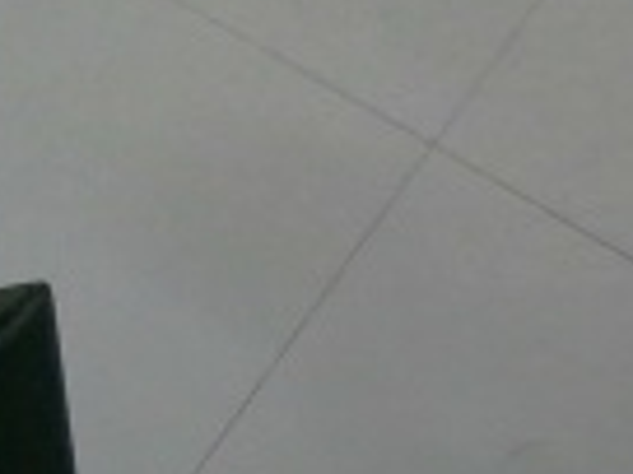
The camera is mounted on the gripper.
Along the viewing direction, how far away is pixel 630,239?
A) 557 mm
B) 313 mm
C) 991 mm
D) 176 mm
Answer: D)
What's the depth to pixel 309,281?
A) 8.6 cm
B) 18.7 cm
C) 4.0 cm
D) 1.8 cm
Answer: B)
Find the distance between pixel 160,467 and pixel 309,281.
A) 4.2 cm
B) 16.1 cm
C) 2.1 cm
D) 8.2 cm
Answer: A)
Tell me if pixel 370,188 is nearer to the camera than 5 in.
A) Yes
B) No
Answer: B)
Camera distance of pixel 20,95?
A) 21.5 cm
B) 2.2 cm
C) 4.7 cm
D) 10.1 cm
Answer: A)
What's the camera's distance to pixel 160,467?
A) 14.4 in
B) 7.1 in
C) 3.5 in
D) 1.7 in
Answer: B)
